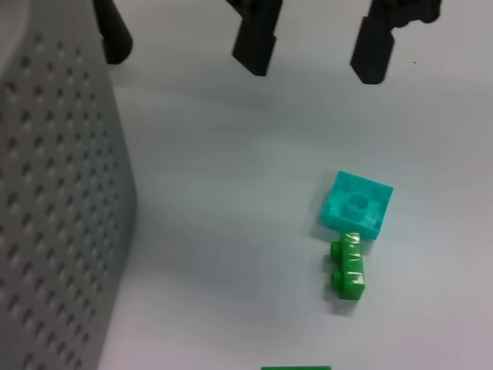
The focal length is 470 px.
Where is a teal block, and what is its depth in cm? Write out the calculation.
Location: (355, 208)
Endpoints: (328, 197), (384, 215)
Size in the image = √((384 − 328)² + (215 − 197)²) = 59 px
Physical size ≈ 3.1 cm
Distance = focal length × physical size / size in the image = 470 × 3.1 / 59 = 24.7 cm
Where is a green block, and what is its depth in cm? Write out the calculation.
Location: (347, 250)
Endpoints: (346, 234), (349, 299)
Size in the image = √((349 − 346)² + (299 − 234)²) = 65 px
Physical size ≈ 3.2 cm
Distance = focal length × physical size / size in the image = 470 × 3.2 / 65 = 23.1 cm
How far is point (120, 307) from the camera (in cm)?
23.0
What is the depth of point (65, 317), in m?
0.163
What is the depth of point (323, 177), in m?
0.278
